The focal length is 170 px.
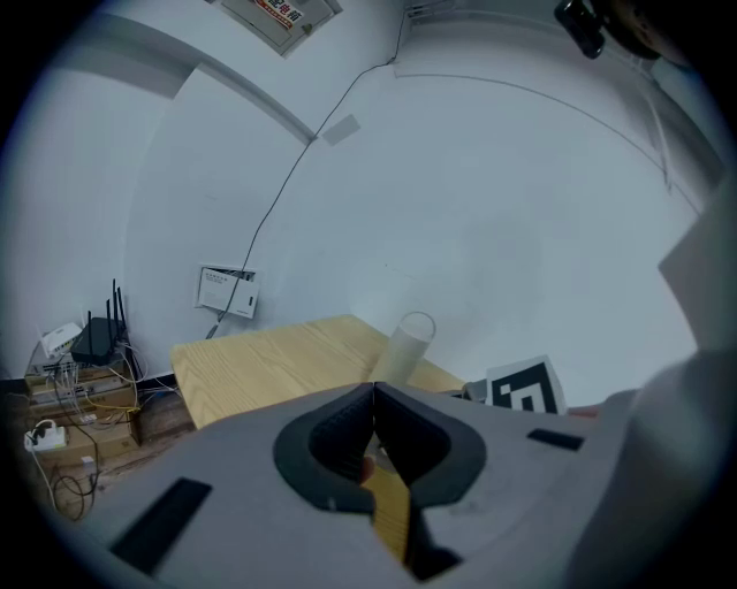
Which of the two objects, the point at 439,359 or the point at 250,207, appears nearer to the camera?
the point at 439,359

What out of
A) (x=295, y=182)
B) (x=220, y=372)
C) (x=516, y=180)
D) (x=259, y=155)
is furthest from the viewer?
(x=295, y=182)

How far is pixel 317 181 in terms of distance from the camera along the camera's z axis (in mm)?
823

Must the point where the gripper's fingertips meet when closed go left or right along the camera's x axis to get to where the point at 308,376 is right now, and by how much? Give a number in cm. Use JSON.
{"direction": "left", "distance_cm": 12.8}

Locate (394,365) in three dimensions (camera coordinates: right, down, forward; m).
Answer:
(0.037, 0.109, 0.252)

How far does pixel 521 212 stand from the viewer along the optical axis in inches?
17.58

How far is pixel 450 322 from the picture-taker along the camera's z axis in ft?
1.863

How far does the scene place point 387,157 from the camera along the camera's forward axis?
2.139 feet

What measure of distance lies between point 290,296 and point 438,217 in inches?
32.18

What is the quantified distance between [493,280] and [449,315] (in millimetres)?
190

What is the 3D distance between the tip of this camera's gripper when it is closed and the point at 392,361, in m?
0.155

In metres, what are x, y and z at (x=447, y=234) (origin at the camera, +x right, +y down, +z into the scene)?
(0.271, -0.211, 0.564)

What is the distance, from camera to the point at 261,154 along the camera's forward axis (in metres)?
0.583

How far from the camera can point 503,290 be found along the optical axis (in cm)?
48.8

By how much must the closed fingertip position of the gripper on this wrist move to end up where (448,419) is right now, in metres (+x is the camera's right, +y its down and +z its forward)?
(0.024, -0.001, -0.051)

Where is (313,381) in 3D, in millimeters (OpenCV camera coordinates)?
(-108, 167, 302)

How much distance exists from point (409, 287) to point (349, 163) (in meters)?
0.673

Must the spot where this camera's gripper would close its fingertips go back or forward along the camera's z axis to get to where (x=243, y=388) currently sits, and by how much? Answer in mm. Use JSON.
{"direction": "forward", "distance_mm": 105}

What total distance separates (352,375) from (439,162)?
789 mm

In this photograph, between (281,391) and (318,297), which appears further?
(318,297)

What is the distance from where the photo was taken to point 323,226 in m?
0.804

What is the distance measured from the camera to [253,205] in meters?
0.685

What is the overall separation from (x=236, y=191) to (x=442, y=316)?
0.996 metres

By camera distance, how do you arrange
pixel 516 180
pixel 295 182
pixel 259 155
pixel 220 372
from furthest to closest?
pixel 295 182 > pixel 259 155 > pixel 516 180 > pixel 220 372

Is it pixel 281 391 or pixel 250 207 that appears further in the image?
pixel 250 207

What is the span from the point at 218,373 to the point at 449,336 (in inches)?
24.94

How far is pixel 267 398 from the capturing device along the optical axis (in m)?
0.222
